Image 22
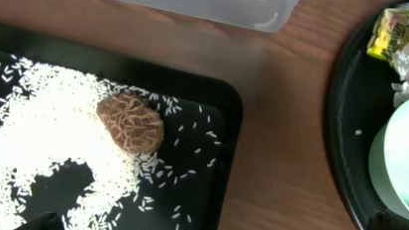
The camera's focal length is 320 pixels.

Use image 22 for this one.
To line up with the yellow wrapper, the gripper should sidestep right.
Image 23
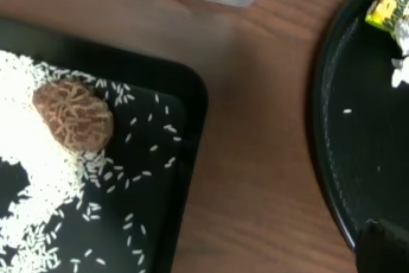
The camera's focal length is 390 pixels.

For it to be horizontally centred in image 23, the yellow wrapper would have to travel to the left.
